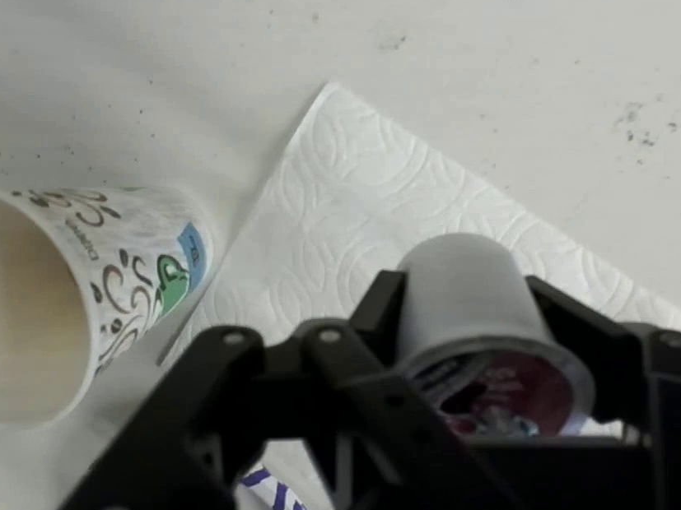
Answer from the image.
**Question:** I'm wondering how far the point at <517, 247> is from the small white coffee pod located at <469, 287>. In centimetres, please.
**Answer:** 13.7

**Question:** How far off is the patterned paper cup located at <123, 271> from whoever took this picture in centimetres?
**Answer:** 22.1

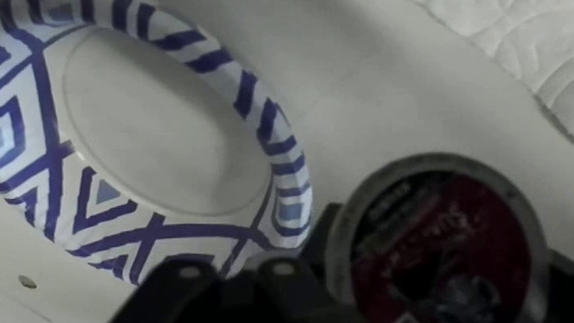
**Question:** I'm wondering how far the point at <307, 272> is from the round pod located at <459, 251>. In centimetres, please.
**Answer:** 4.3

**Question:** How far off is the round pod located at <459, 251> from whoever took this picture in centimetres?
**Answer:** 14.3

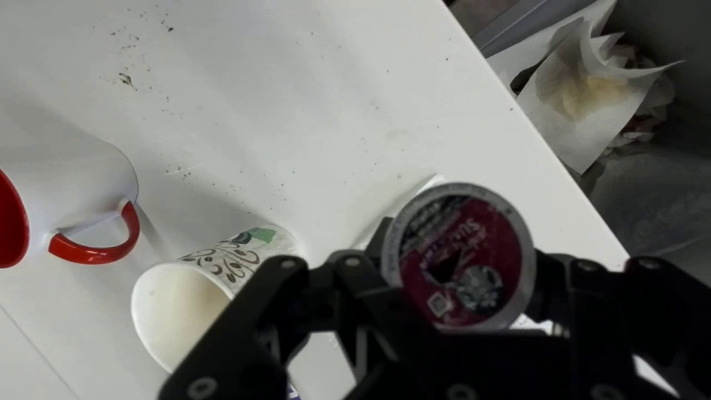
**Question:** I'm wondering how far the point at <524, 248> is from the small coffee pod located at <460, 250>. In centimetres, please.
**Answer:** 2.0

**Question:** How far off is the small coffee pod located at <460, 250> from whoever took this picture in centimetres?
**Answer:** 13.9

